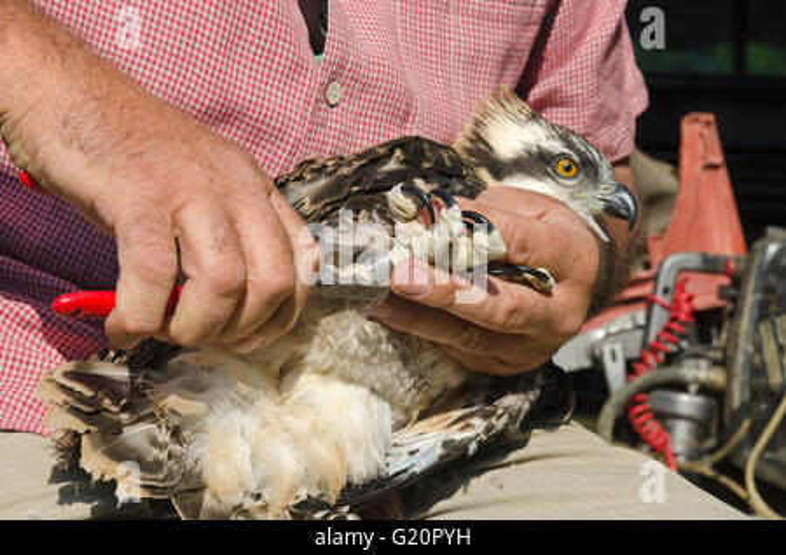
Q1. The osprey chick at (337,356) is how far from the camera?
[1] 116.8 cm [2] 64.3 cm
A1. 2

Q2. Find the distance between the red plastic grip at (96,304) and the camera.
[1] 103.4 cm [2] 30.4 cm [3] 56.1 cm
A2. 3

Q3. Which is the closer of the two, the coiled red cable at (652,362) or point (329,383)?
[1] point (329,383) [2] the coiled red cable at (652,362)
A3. 1

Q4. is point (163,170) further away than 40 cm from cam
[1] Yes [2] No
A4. 1

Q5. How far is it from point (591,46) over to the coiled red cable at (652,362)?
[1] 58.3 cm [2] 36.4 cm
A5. 2

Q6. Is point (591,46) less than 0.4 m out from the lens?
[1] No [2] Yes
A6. 1

